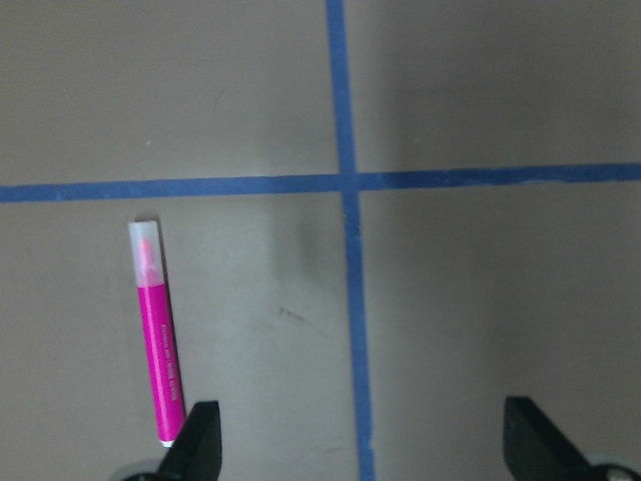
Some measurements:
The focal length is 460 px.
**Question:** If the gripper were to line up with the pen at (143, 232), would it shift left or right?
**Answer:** left

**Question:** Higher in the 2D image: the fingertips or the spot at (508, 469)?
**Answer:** the fingertips

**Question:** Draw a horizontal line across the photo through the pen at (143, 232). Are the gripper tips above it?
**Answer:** no

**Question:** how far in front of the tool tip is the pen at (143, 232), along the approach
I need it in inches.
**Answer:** 4.3 in

